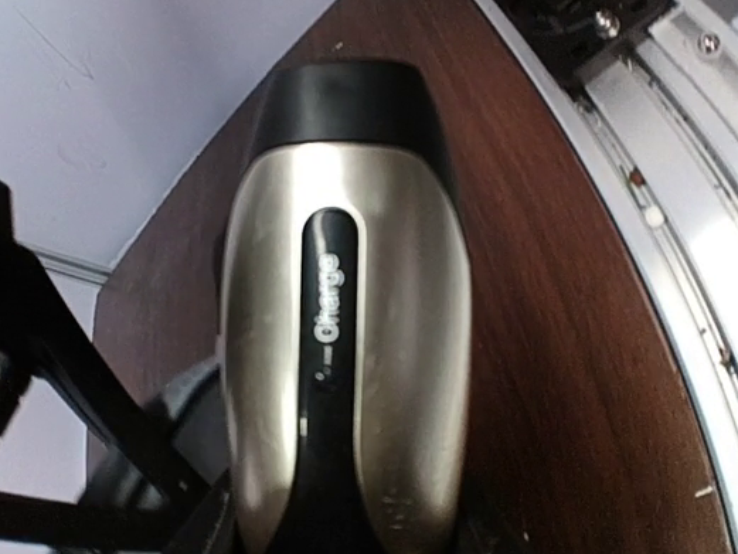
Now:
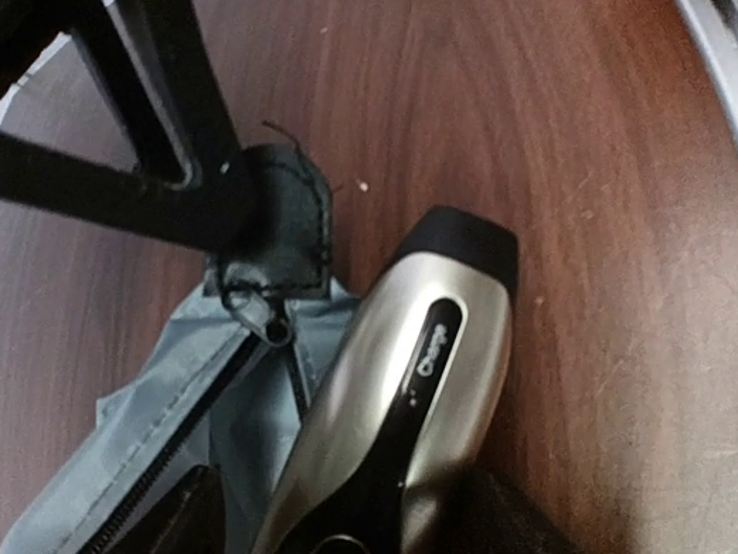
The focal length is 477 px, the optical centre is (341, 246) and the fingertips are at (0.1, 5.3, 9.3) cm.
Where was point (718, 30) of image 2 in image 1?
[579, 121]
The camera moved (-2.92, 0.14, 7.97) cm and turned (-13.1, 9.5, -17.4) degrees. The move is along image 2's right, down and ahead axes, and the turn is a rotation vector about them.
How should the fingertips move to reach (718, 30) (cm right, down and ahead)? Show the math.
Match in image 1: (579, 121)
Lens distortion: too large to triangulate
Estimated depth ≈ 10.8 cm
Right of the camera ≈ 12.0 cm
Down from the camera ≈ -6.9 cm
From the fingertips = (right, down, depth) - fingertips = (12.0, -6.9, 10.8) - (0.1, 5.3, 9.3) = (11.9, -12.2, 1.5) cm
Between the fingers? no
